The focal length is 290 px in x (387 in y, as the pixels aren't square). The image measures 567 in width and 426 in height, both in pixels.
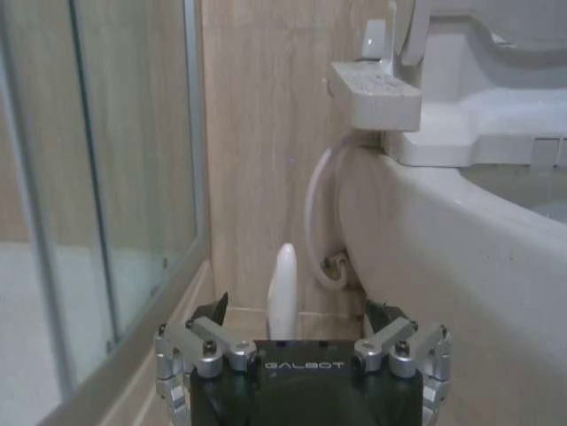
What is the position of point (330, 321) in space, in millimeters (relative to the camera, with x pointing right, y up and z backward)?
(124, -211, -783)

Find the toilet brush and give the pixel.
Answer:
[282, 292]

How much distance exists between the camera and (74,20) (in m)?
0.352

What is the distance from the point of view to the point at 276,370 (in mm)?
117

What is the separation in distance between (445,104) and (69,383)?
577 millimetres

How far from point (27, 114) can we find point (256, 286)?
55.4 cm

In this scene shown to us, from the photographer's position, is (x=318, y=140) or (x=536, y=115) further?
(x=318, y=140)

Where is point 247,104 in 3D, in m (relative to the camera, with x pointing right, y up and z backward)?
(-0.094, 0.213, -0.716)

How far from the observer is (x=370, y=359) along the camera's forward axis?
116 mm

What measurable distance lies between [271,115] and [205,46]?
20.3 cm

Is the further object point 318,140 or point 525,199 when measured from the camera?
point 318,140

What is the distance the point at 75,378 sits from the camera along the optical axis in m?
0.399

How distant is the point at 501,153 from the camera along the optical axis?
353 mm

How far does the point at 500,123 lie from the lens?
1.138ft

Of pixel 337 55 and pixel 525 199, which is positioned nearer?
pixel 525 199

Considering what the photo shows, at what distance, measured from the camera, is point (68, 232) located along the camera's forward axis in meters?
0.373

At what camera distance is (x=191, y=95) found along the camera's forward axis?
0.717m

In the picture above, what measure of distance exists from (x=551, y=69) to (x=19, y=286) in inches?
27.65
